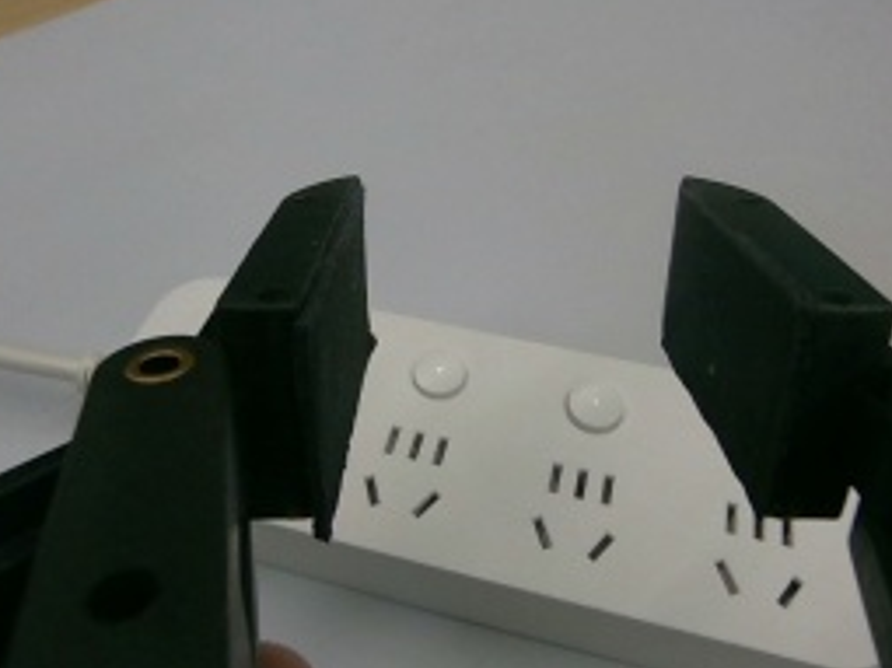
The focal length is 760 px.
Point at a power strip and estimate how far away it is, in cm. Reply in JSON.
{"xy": [543, 515], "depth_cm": 18.3}
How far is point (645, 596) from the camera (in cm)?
17.0
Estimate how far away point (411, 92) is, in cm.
34.7
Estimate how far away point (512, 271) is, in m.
0.27
